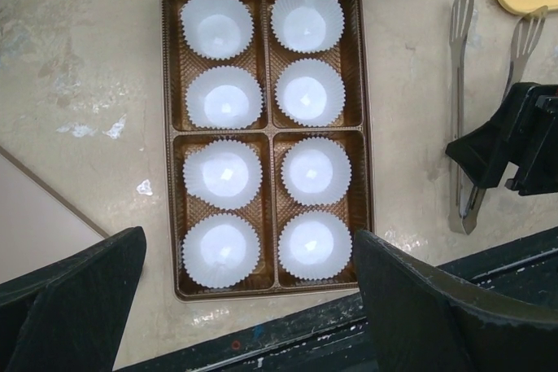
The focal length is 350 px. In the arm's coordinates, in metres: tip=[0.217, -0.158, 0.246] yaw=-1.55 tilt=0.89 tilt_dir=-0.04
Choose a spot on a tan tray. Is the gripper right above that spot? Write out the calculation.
Tan tray: at (274, 133)
Going straight down, the gripper lands at: (240, 212)
Error right in the image: about 0.032 m
Error up in the image: about 0.077 m
Image right, in the arm's axes = (cos(yaw), sin(yaw)) = (cos(-1.55), sin(-1.55)) = (0.021, -1.000)
Image up, in the arm's axes = (-sin(yaw), cos(yaw)) = (1.000, 0.021)
Move = error right * image right + error up * image up = 0.032 * (0.021, -1.000) + 0.077 * (1.000, 0.021) = (0.078, -0.030) m
New position = tip + move = (0.217, -0.158) + (0.078, -0.030) = (0.295, -0.188) m
Length of the move = sqrt(0.078^2 + (-0.030)^2) = 0.084 m
Lined up (within 0.02 m)? 0.084 >= 0.02, so no
